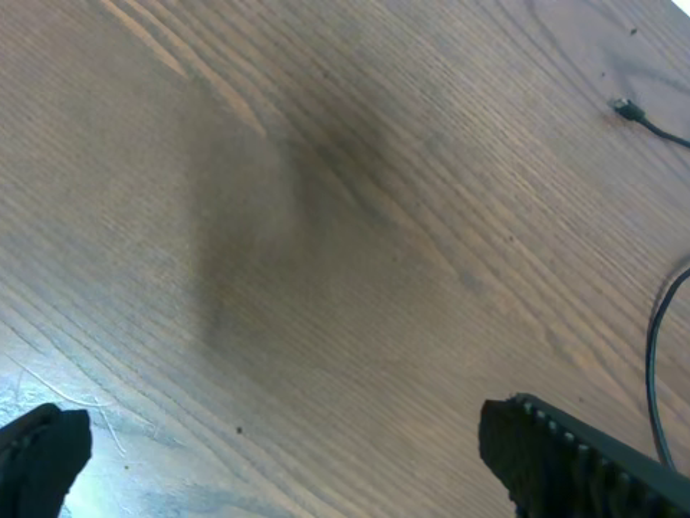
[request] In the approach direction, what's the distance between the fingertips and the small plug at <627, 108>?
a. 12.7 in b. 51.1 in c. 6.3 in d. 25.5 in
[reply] a. 12.7 in
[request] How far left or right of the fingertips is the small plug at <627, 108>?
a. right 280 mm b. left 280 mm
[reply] a. right 280 mm
